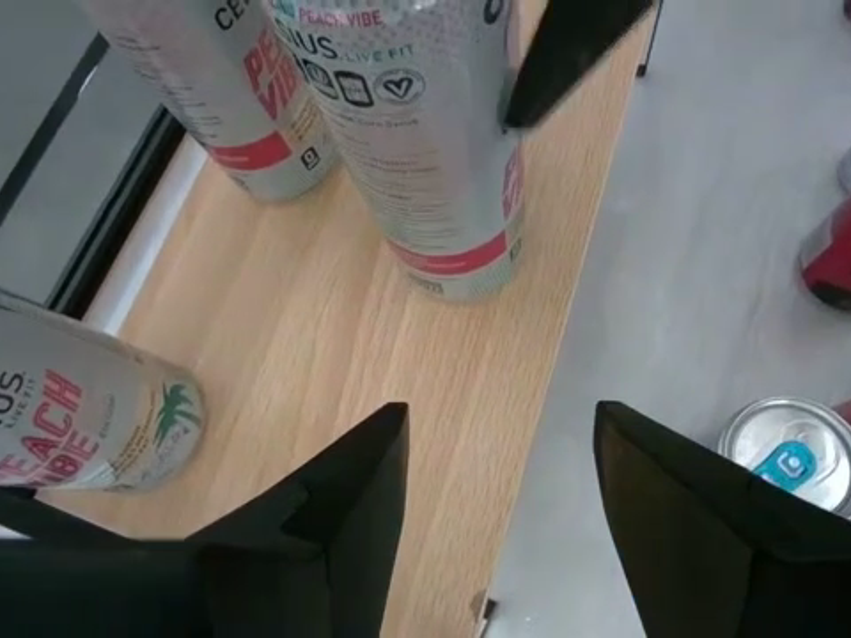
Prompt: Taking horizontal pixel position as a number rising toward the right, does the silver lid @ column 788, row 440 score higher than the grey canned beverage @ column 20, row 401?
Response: yes

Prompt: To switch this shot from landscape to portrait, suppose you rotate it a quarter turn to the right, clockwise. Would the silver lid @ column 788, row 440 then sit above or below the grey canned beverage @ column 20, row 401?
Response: below

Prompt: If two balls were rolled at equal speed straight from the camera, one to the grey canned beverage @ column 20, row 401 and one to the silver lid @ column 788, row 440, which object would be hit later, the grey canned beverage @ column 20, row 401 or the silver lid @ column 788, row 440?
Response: the silver lid

